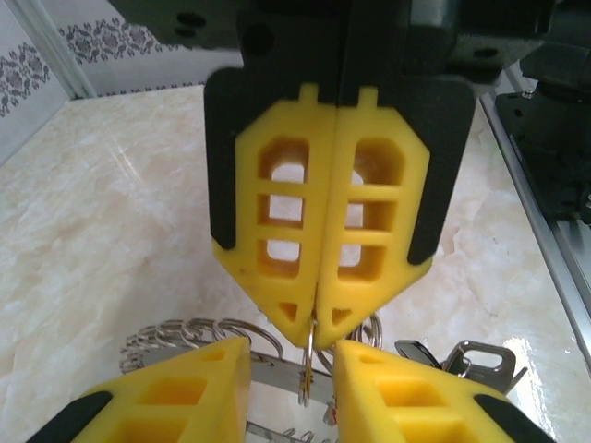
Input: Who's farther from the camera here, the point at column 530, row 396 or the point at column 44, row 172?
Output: The point at column 44, row 172.
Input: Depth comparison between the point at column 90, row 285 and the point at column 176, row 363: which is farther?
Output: The point at column 90, row 285.
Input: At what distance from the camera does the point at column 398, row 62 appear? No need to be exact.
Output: 0.07 m.
